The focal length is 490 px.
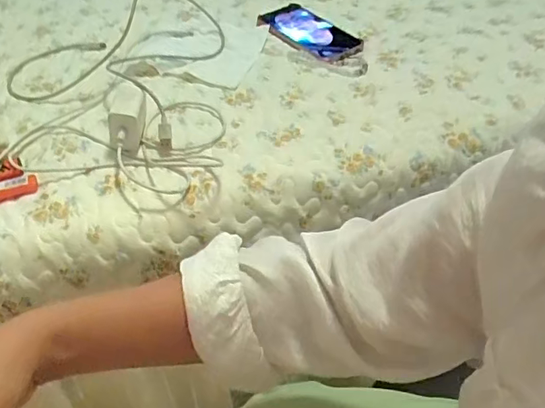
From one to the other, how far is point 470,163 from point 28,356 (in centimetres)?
47.2

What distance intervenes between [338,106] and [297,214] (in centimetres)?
15.6

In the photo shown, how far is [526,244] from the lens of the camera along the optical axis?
0.748 feet

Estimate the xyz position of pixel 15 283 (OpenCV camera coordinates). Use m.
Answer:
(-0.227, 0.071, 0.429)

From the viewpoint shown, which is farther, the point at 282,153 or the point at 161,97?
the point at 161,97

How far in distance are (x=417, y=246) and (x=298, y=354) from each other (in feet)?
0.404

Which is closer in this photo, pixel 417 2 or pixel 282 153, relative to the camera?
pixel 282 153

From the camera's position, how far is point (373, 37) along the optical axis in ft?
2.345

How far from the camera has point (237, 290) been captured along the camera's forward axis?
330 mm

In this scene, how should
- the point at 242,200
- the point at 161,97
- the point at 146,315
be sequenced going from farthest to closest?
the point at 161,97 → the point at 242,200 → the point at 146,315

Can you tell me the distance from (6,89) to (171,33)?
24.0 centimetres

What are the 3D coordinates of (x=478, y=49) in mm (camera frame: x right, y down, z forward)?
(280, -209, 657)

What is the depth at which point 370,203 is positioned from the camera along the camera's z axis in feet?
1.736

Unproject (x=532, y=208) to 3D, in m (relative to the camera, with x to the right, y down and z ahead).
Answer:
(0.117, 0.002, 0.219)

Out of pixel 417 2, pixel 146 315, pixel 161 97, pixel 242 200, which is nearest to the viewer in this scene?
pixel 146 315

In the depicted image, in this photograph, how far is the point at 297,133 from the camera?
54.2 cm

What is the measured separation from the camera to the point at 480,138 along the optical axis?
54.4 cm

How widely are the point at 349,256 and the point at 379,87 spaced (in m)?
0.329

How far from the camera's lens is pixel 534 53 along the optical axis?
657 millimetres

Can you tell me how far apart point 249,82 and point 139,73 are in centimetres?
14.5

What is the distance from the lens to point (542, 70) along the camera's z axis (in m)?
0.624

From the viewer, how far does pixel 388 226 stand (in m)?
0.329

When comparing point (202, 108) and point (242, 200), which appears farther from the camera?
point (202, 108)
